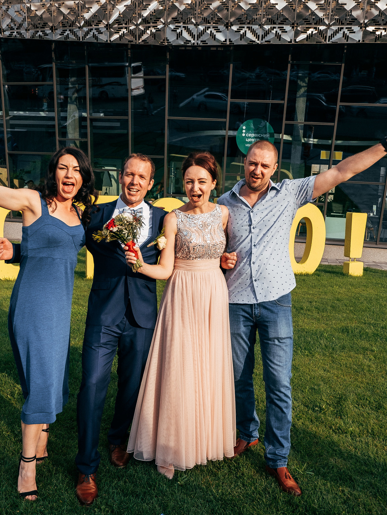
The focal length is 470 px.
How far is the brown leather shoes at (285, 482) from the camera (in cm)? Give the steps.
Edge pixels: (265, 466), (301, 495)
Physical span ≈ 24.6 cm
Span in pixels = √((301 - 265)² + (495 - 466)²) = 46 px
Depth = focal length × physical span / span in pixels = 470 × 24.6 / 46 = 251.3 cm
